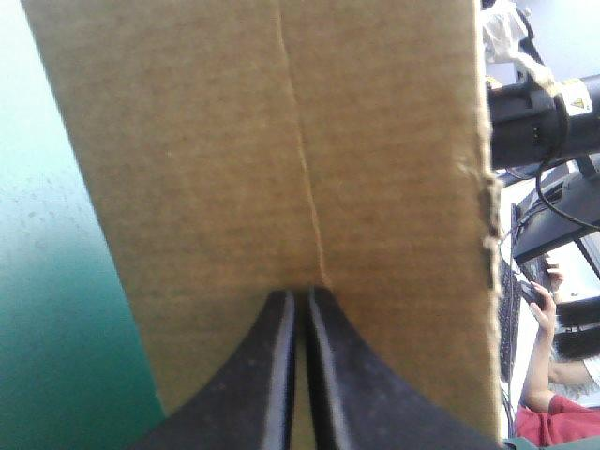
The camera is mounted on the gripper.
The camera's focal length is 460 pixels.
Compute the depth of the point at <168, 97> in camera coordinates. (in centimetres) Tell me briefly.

It's roughly 11.1 cm from the lens.

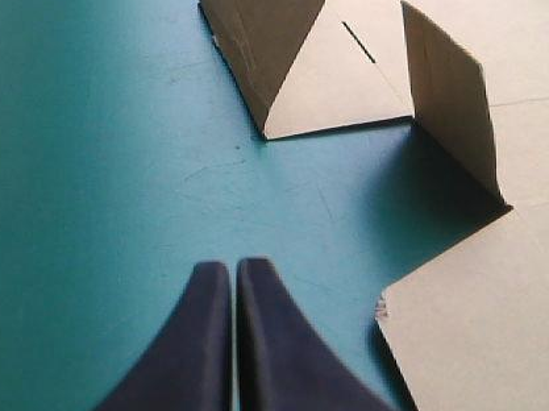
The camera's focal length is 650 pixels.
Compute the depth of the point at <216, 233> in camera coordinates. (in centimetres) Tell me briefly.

It's roughly 34.1 cm from the lens.

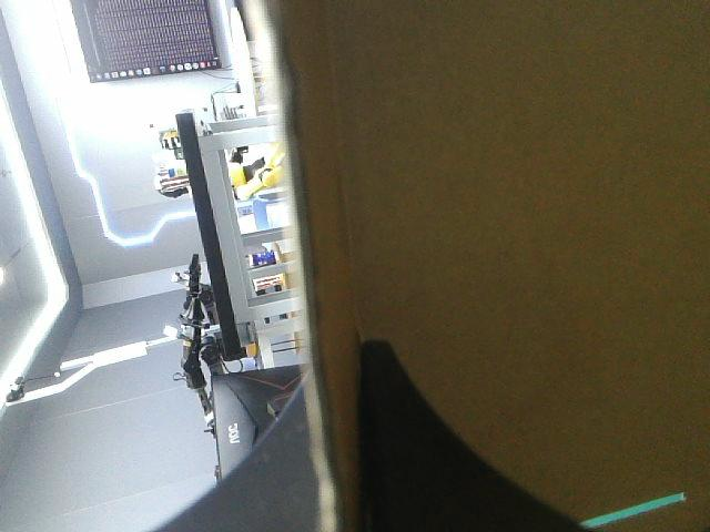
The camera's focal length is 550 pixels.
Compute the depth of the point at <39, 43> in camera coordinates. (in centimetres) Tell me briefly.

It's roughly 360.0 cm from the lens.

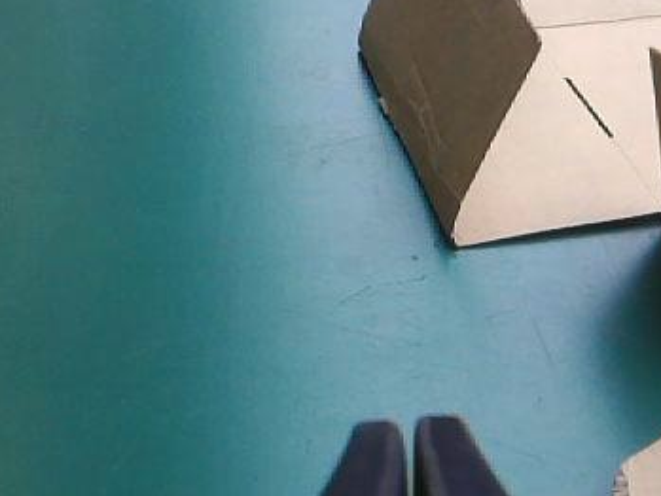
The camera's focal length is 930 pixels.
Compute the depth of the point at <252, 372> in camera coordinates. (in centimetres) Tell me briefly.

It's roughly 34.4 cm from the lens.

